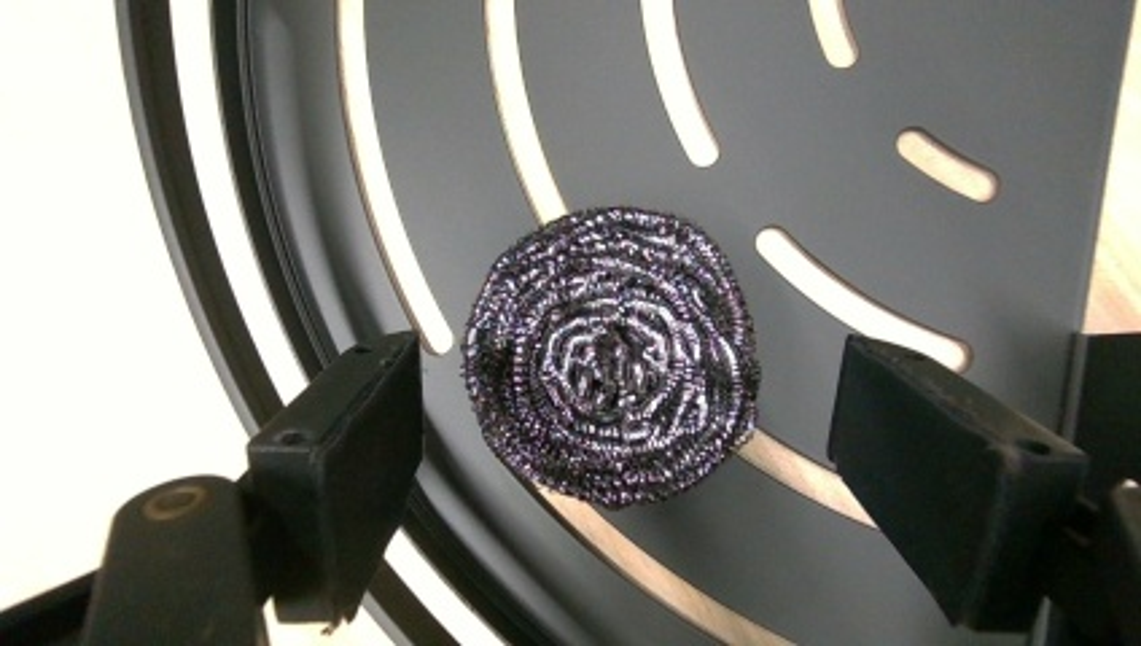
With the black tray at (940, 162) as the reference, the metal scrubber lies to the left in the picture.
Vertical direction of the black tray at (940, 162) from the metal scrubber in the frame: up
